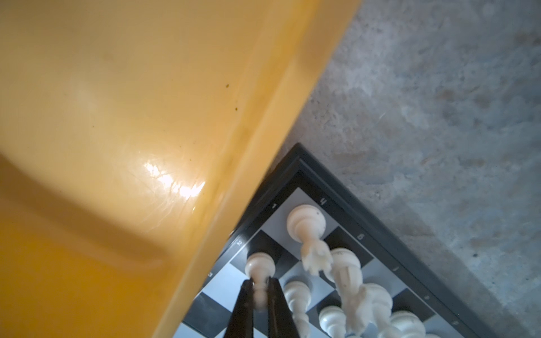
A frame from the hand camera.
Estimate the distance between the camera and the white pawn at (259, 264). Use meters. Leave out the unit.
0.096
what depth is the surface at (43, 302) at
Use meters. Leave out the unit.
0.098
Work out how far the yellow tray at (117, 117) is from the camera's viewpoint. Use meters. Leave out the unit.
0.099
Checking: how far is the surface at (90, 131) from my camera right now (meters)? Leave out the unit.
0.103
